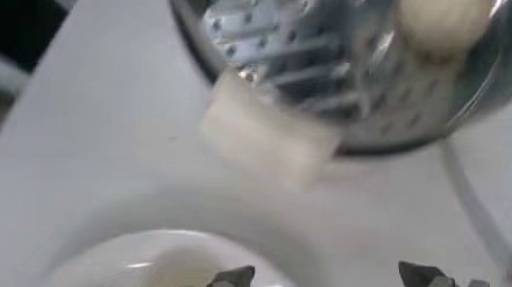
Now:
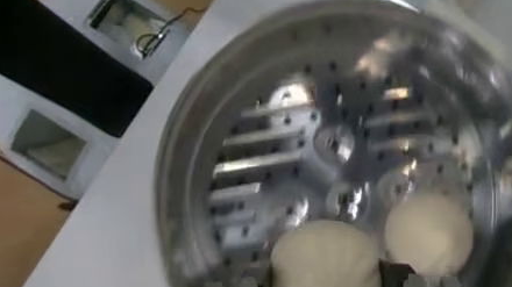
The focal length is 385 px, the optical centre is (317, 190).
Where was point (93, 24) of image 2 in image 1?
out of view
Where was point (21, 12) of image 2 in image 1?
out of view
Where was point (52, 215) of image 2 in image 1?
out of view
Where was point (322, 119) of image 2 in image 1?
out of view
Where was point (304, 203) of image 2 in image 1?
out of view
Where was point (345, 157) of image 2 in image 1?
out of view
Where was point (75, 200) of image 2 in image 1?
hidden
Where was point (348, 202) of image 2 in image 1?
out of view
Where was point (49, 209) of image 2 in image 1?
out of view
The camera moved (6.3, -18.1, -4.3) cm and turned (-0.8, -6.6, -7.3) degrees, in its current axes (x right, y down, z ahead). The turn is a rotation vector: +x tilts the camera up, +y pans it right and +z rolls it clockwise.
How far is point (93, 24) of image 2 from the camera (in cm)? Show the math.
Same point in image 1: out of view, so can't triangulate
Depth ≈ 101.3 cm
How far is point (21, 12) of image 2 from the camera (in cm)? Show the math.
Same point in image 1: out of view, so can't triangulate
Depth ≈ 68.2 cm
